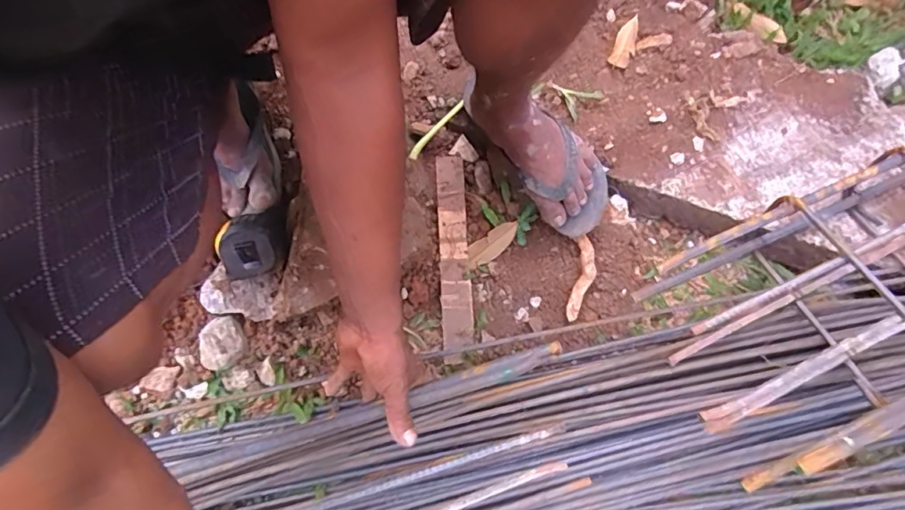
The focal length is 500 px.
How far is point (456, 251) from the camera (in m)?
0.706
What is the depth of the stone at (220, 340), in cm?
64.2
